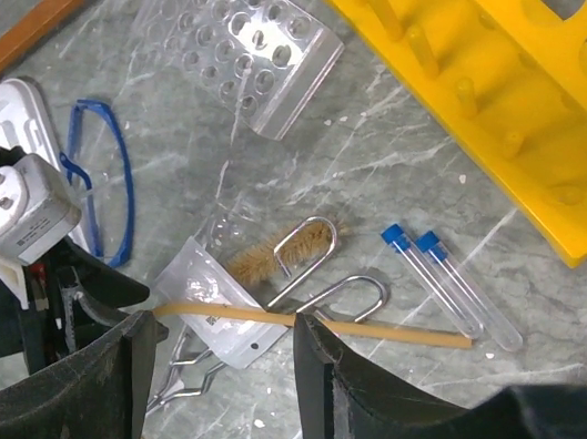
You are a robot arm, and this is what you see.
Prompt: If you want to line up with the yellow tube rack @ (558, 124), is it a left or a right move?
Response: right

Prompt: What's the approach distance from the fingertips to the yellow tube rack?
Response: 13.7 centimeters

